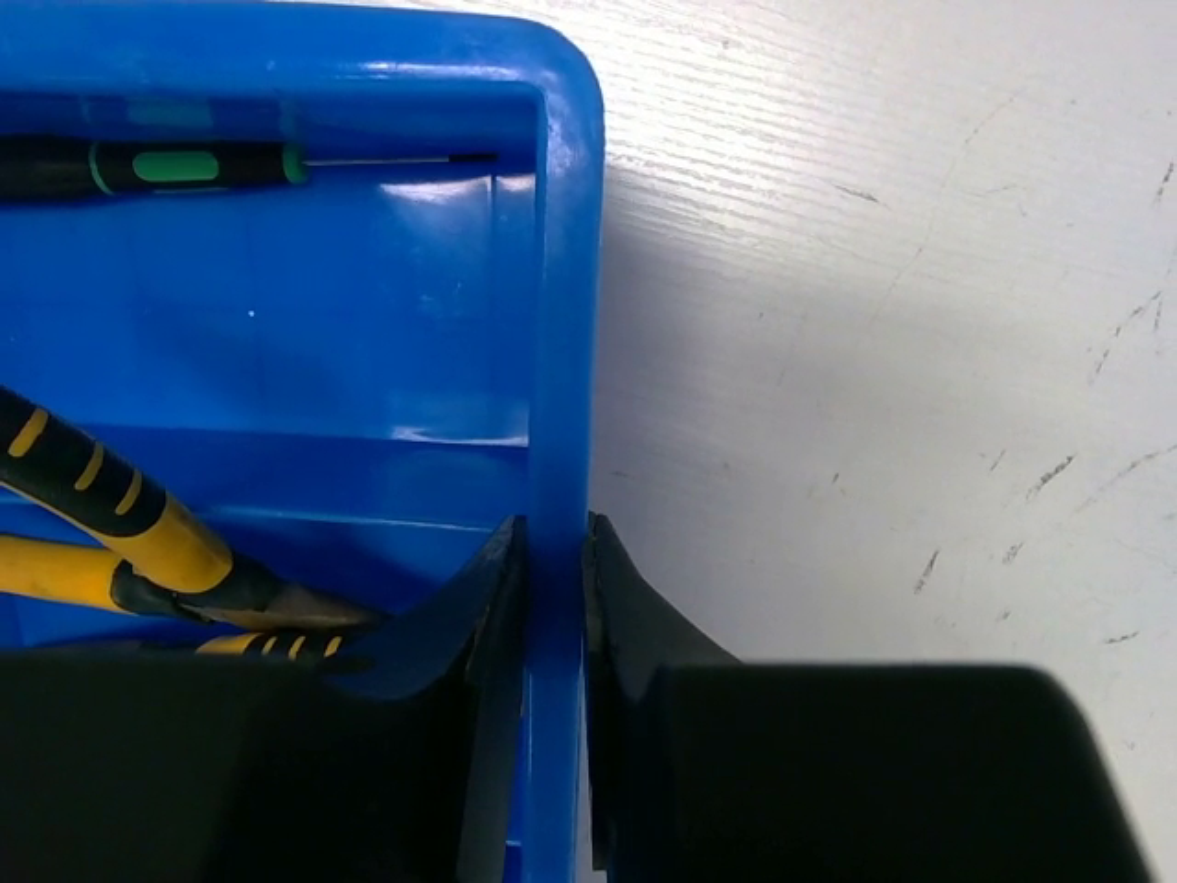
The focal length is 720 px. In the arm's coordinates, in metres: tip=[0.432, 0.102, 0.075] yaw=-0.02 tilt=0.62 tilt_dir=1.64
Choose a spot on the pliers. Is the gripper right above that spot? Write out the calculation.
Pliers: at (166, 565)
Where the gripper would land: (558, 532)
Offset right in the image ≈ -0.083 m
Offset up in the image ≈ -0.008 m
Image right, in the arm's axes = (cos(yaw), sin(yaw)) = (cos(-0.02), sin(-0.02)) = (1.000, -0.020)
Image up, in the arm's axes = (-sin(yaw), cos(yaw)) = (0.020, 1.000)
Move = offset right · image right + offset up · image up = -0.083 · (1.000, -0.020) + (-0.008) · (0.020, 1.000) = (-0.083, -0.006) m
Target = tip + move = (0.432, 0.102) + (-0.083, -0.006) = (0.349, 0.096) m
Distance to move = √((-0.083)² + (-0.006)²) = 0.083 m
Lined up (within 0.02 m)? 0.083 ≥ 0.02, so no
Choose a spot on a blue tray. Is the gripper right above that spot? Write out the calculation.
Blue tray: at (344, 357)
Where the gripper would land: (558, 532)
Offset right in the image ≈ -0.065 m
Offset up in the image ≈ 0.028 m
Image right, in the arm's axes = (cos(yaw), sin(yaw)) = (cos(-0.02), sin(-0.02)) = (1.000, -0.020)
Image up, in the arm's axes = (-sin(yaw), cos(yaw)) = (0.020, 1.000)
Move = offset right · image right + offset up · image up = -0.065 · (1.000, -0.020) + 0.028 · (0.020, 1.000) = (-0.064, 0.029) m
Target = tip + move = (0.432, 0.102) + (-0.064, 0.029) = (0.368, 0.131) m
Distance to move = √((-0.064)² + 0.029²) = 0.070 m
Lined up (within 0.02 m)? 0.070 ≥ 0.02, so no
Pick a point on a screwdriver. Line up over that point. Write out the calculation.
Screwdriver: at (43, 166)
Where the gripper would land: (558, 532)
Offset right in the image ≈ -0.130 m
Offset up in the image ≈ 0.075 m
Image right, in the arm's axes = (cos(yaw), sin(yaw)) = (cos(-0.02), sin(-0.02)) = (1.000, -0.020)
Image up, in the arm's axes = (-sin(yaw), cos(yaw)) = (0.020, 1.000)
Move = offset right · image right + offset up · image up = -0.130 · (1.000, -0.020) + 0.075 · (0.020, 1.000) = (-0.129, 0.078) m
Target = tip + move = (0.432, 0.102) + (-0.129, 0.078) = (0.303, 0.180) m
Distance to move = √((-0.129)² + 0.078²) = 0.151 m
Lined up before moving (within 0.02 m)? 0.151 ≥ 0.02, so no
